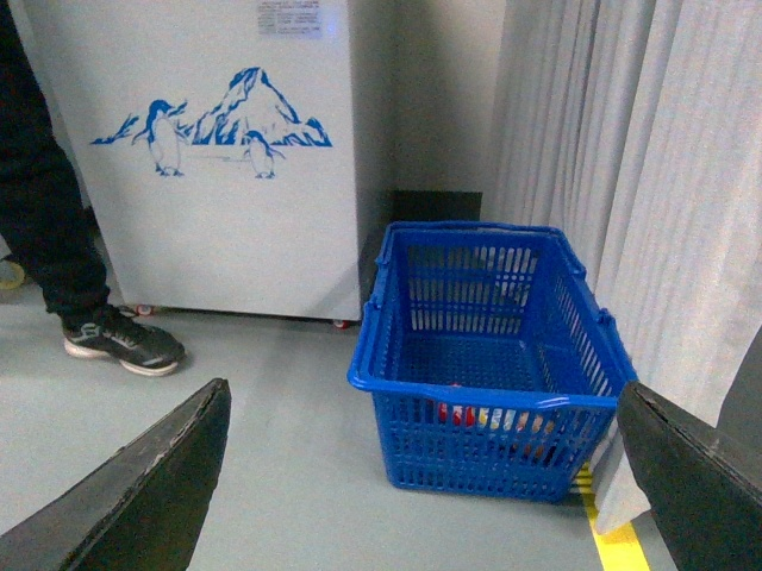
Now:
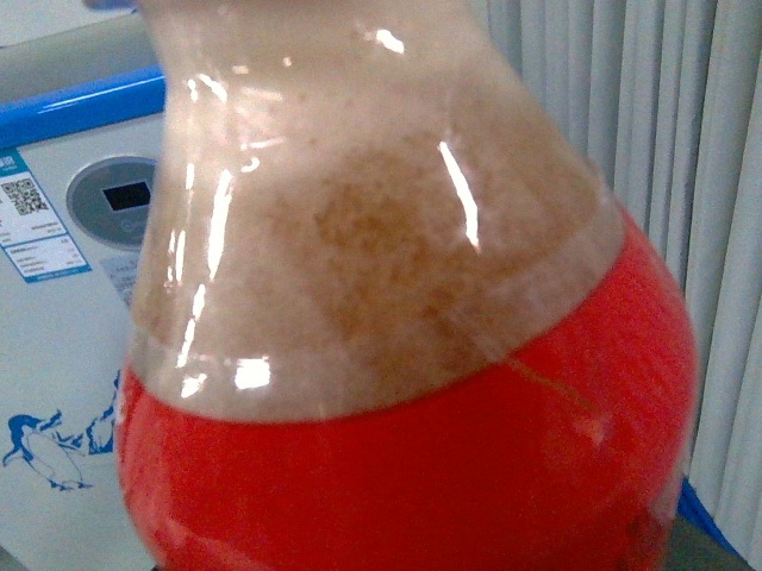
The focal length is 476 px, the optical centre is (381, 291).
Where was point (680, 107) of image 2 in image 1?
out of view
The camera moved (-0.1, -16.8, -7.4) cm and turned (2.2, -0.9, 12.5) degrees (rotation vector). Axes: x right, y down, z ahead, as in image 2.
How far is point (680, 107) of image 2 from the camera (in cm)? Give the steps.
Same point in image 1: out of view, so can't triangulate
Estimated depth ≈ 42.4 cm
